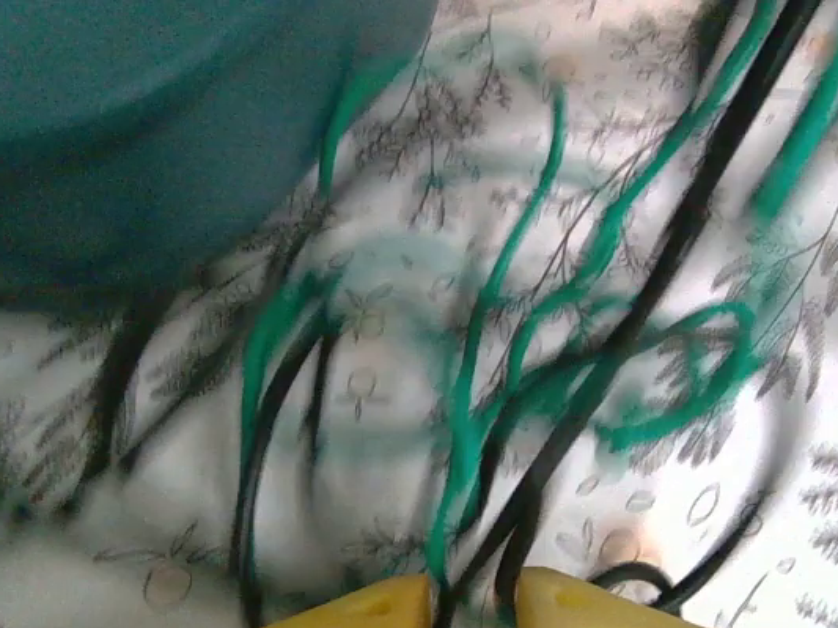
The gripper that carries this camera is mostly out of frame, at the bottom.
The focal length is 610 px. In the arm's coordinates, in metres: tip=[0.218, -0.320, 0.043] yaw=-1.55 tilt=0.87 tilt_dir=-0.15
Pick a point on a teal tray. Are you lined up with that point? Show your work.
Teal tray: at (142, 142)
Spot straight below the gripper: (447, 610)
Gap right in the picture ≈ -0.048 m
Gap up in the picture ≈ 0.054 m
Picture right, in the arm's axes = (cos(yaw), sin(yaw)) = (cos(-1.55), sin(-1.55)) = (0.021, -1.000)
Picture up, in the arm's axes = (-sin(yaw), cos(yaw)) = (1.000, 0.021)
Move = gap right × picture right + gap up × picture up = -0.048 × (0.021, -1.000) + 0.054 × (1.000, 0.021) = (0.053, 0.049) m
New position = tip + move = (0.218, -0.320) + (0.053, 0.049) = (0.271, -0.271) m
Distance to move = √(0.053² + 0.049²) = 0.072 m
Lined up (within 0.02 m)? 0.072 ≥ 0.02, so no
